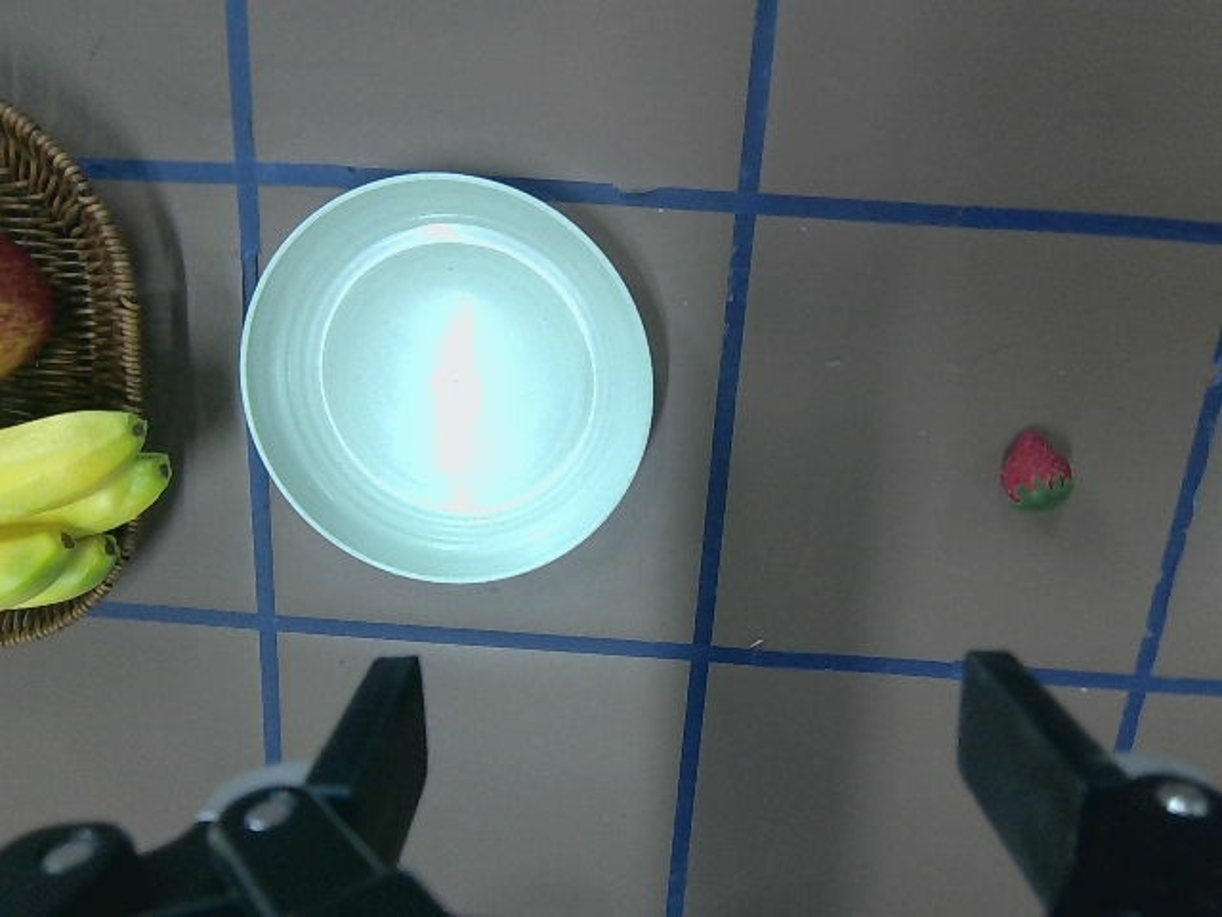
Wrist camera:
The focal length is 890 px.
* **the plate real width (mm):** 197
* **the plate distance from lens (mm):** 446
